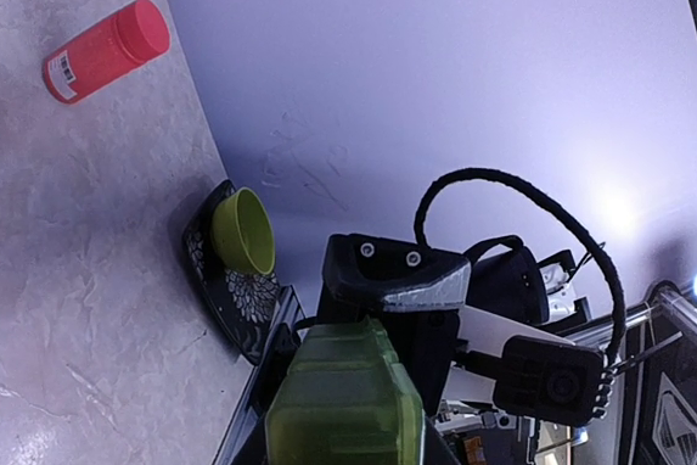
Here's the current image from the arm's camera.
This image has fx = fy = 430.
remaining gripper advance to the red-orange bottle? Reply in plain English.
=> Approximately 25.0 cm.
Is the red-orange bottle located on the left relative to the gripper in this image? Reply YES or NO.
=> YES
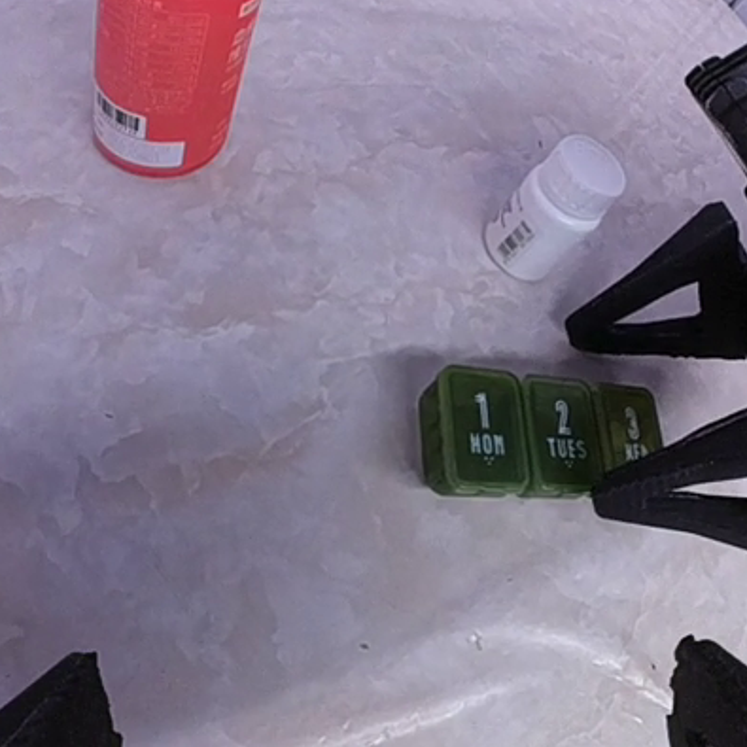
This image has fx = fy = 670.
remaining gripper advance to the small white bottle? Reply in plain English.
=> Approximately 16.8 cm.
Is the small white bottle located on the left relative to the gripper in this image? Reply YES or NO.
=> NO
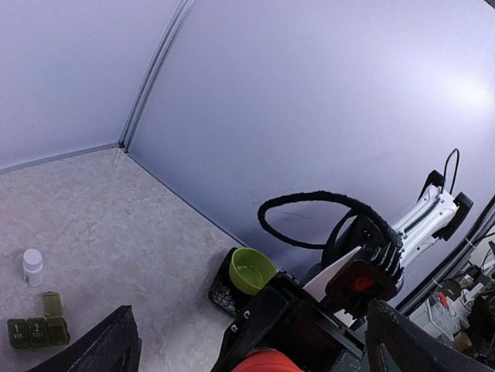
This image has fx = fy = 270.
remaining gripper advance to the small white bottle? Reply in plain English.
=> Approximately 15.9 cm.
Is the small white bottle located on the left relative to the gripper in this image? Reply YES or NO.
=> YES
